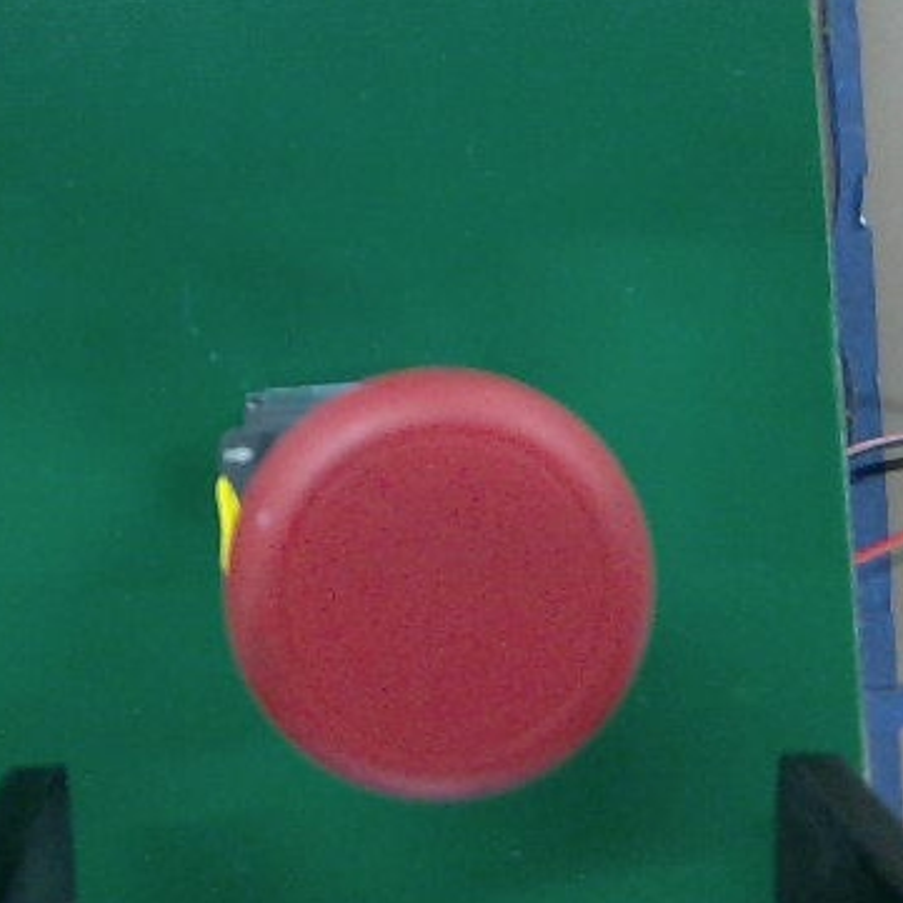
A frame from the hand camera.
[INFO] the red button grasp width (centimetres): 5.0
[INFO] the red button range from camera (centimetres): 13.0
